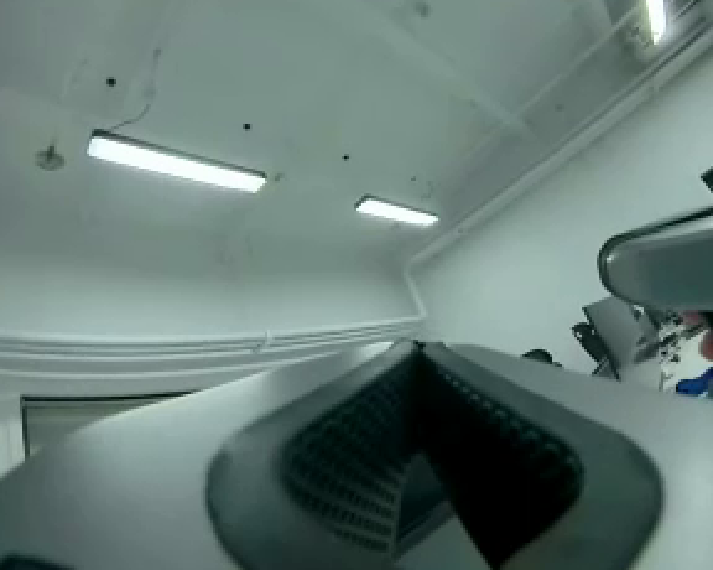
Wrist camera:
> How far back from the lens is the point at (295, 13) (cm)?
about 205.1 centimeters
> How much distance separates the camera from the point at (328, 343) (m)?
about 4.026 meters
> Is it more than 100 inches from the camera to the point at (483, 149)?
yes
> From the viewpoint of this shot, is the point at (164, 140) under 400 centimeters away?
yes
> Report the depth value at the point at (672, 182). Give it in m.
about 3.033 meters
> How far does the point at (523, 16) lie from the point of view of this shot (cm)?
about 253.9 centimeters
